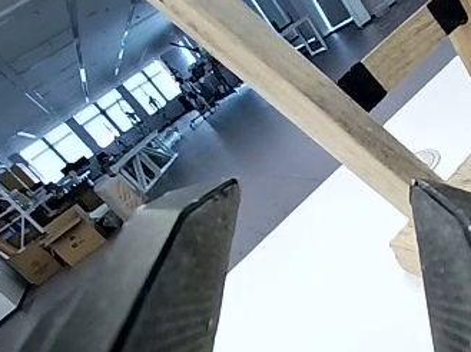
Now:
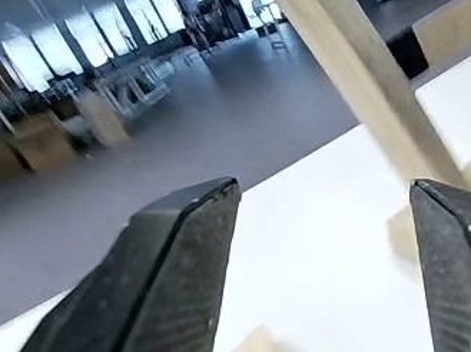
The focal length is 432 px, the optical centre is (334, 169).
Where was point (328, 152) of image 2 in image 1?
[329, 186]
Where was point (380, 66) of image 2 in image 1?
[334, 105]
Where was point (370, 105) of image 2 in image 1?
[336, 142]
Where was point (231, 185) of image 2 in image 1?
on the gripper
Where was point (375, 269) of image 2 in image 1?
[388, 294]
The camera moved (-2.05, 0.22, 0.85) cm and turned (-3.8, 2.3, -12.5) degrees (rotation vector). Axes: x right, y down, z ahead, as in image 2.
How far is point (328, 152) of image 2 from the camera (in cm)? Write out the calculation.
Same point in image 1: (329, 186)
Lens distortion: small
Without the rotation = (329, 186) rotated by (3.8, -2.3, 12.5) degrees = (311, 154)
Shift in x = 311 - 328 = -17 px
Pixels from centre = 311 - 334 = -23 px
Depth = (focal length × move right - pixels from centre × move ahead) / shift = (432 × (-2.05) - (-23) × 0.85) / (-17) = (-885.6 - (-19.55)) / (-17) = -866.05 / (-17) = 50.9 cm
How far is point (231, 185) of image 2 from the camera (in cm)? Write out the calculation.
Same point in image 1: it moves with the camera, so can't triangulate
Depth ≈ 9.4 cm
